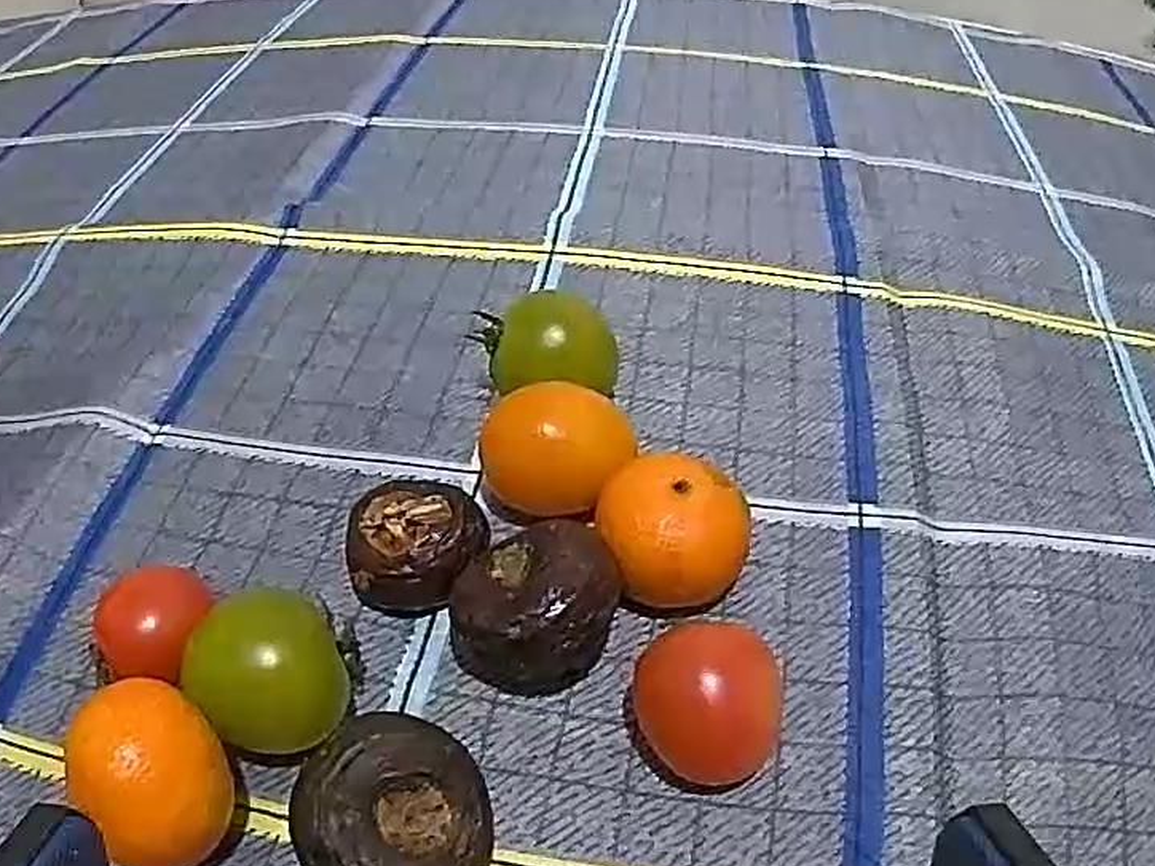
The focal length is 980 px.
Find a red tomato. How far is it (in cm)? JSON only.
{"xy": [705, 686], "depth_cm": 19.3}
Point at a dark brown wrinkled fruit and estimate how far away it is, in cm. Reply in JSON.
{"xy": [386, 815], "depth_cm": 17.9}
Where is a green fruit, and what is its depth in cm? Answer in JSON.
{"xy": [264, 665], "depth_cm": 19.5}
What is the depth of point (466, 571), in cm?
22.6
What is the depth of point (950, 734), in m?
0.212
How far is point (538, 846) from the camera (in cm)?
20.0
